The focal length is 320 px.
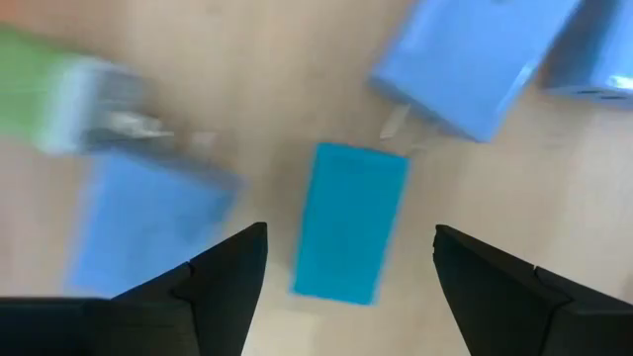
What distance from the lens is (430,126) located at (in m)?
0.13

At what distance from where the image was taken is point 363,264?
12.2 cm

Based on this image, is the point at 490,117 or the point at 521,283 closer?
the point at 521,283

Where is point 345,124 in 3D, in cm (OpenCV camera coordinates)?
(1.1, -2.3, 13.0)

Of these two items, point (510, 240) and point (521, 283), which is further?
point (510, 240)

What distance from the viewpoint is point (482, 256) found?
0.08 metres

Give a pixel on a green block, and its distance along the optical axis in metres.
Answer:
(36, 94), 0.093 metres

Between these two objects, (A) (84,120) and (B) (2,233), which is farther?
(B) (2,233)

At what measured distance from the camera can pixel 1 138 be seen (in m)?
0.13

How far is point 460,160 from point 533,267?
0.07 metres

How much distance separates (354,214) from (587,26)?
107 millimetres

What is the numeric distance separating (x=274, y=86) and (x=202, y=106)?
3.0cm

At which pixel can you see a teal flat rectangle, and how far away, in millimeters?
[348, 222], 119 millimeters

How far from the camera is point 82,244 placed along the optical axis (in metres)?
0.11

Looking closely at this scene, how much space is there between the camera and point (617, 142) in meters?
0.13

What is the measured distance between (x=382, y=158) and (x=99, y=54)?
11.5 cm

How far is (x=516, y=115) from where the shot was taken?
131 mm

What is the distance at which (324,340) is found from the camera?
5.93 inches

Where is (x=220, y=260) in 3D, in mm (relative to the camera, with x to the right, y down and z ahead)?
(-23, 19, 75)
